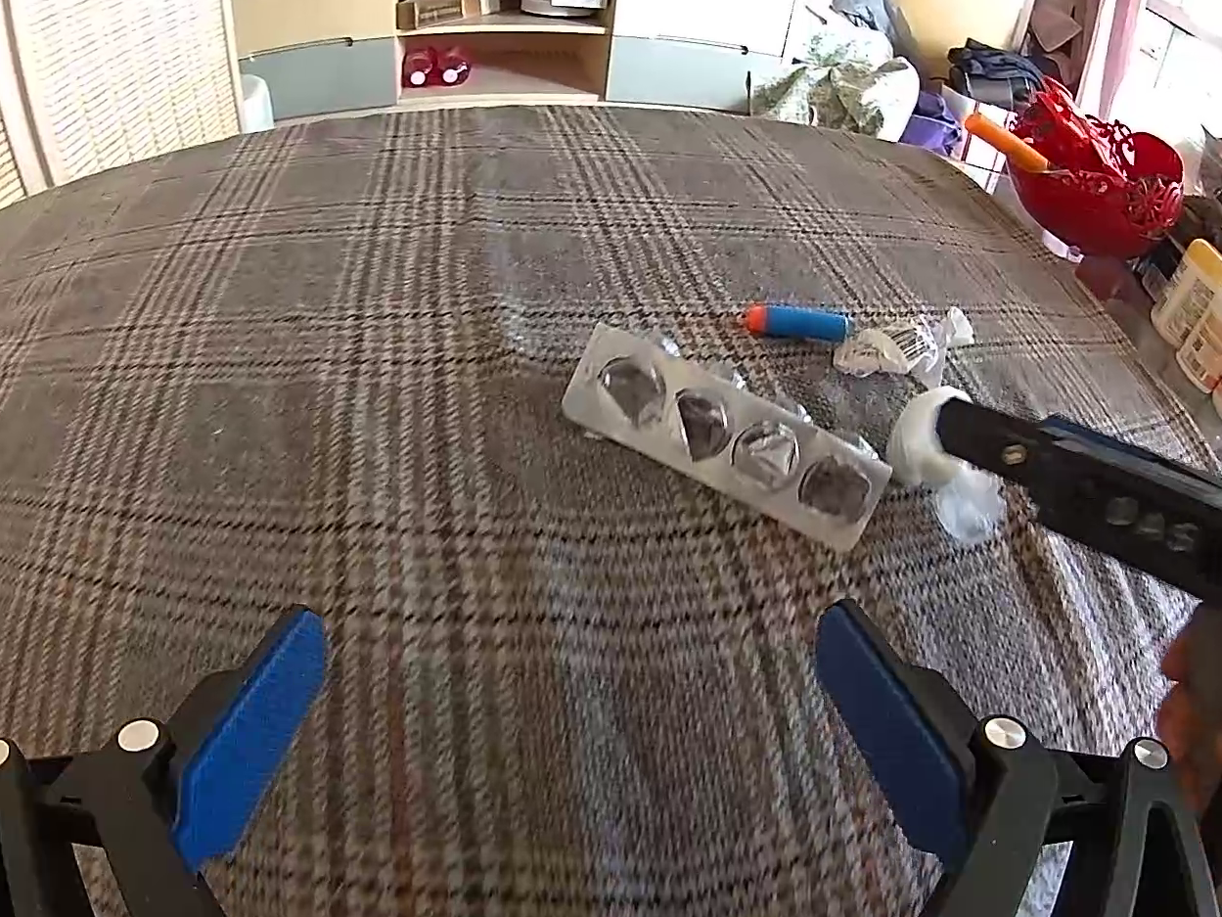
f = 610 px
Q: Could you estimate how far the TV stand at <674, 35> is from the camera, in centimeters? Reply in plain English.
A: From where the picture was taken, the TV stand at <674, 35> is about 119.9 centimeters away.
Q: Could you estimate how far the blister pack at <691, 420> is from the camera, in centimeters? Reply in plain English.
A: From where the picture was taken, the blister pack at <691, 420> is about 19.5 centimeters away.
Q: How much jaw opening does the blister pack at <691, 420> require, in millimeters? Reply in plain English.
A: To grasp the blister pack at <691, 420>, the gripper must open about 33 millimeters.
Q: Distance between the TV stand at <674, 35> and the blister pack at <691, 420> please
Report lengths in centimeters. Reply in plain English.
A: From the TV stand at <674, 35> to the blister pack at <691, 420> it is 140.3 centimeters.
